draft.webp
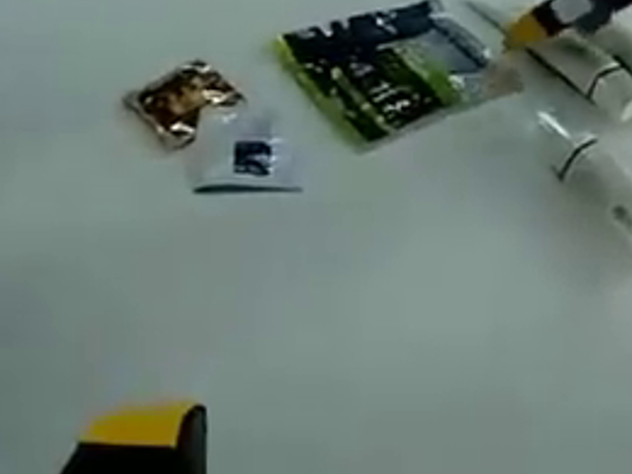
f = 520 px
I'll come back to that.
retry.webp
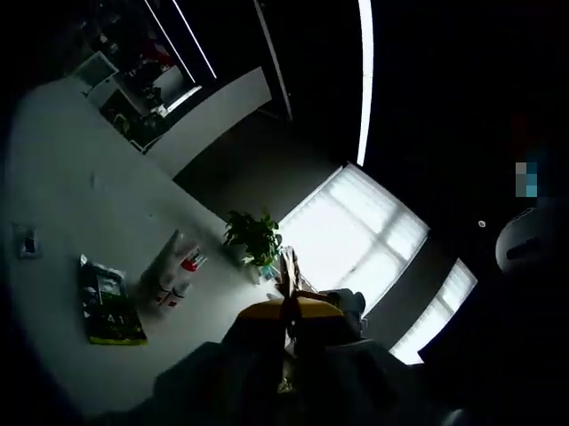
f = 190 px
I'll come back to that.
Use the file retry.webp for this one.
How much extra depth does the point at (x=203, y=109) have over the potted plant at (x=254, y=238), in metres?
My estimate is 1.249 m.
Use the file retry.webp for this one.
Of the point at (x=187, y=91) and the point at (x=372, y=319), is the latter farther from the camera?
No
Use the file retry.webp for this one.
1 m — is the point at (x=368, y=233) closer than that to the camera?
No
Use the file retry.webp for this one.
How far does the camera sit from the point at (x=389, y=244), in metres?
2.316 m, roughly.
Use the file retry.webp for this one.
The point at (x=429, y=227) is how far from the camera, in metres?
Estimated at 2.175 m.
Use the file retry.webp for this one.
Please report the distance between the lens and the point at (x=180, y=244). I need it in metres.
I'd estimate 0.286 m.
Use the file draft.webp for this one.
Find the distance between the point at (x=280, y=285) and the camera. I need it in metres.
Looks like 0.250 m.
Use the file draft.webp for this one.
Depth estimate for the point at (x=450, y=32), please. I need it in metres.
About 0.380 m.
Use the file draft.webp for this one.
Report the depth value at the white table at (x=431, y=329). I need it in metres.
Close to 0.240 m.
